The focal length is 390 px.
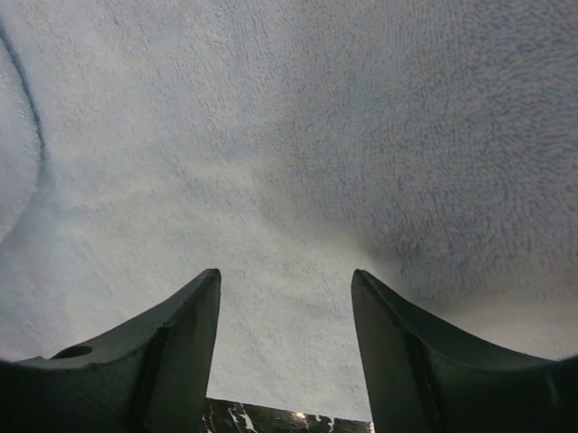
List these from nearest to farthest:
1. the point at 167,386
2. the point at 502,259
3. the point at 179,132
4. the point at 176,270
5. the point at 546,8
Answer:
the point at 167,386
the point at 546,8
the point at 502,259
the point at 179,132
the point at 176,270

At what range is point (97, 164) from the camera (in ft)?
0.759

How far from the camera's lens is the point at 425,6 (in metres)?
0.123

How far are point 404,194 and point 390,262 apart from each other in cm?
3.3

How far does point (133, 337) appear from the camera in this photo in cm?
8.3

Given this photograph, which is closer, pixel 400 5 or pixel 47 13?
pixel 400 5

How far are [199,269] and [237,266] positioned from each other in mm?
30

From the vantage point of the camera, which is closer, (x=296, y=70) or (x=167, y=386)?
(x=167, y=386)

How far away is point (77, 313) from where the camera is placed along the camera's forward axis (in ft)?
1.065

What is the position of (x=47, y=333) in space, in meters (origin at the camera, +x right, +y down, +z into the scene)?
(-0.232, 0.112, 0.370)

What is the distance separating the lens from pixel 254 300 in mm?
220

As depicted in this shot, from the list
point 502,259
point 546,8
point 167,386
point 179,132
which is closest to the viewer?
point 167,386

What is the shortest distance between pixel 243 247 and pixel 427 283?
92mm

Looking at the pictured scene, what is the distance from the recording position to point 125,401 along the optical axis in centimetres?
6.4

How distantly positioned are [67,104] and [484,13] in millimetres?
210

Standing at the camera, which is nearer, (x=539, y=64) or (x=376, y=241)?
(x=539, y=64)

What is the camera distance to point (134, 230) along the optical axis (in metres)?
0.242

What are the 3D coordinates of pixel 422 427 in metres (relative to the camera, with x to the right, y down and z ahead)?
(0.025, 0.039, 0.071)

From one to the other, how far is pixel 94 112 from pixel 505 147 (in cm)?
19.9

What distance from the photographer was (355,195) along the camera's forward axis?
16.2cm

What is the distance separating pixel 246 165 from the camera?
18.2cm

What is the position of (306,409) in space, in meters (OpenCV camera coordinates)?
(0.011, 0.120, 0.240)

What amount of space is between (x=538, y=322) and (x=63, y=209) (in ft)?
0.930
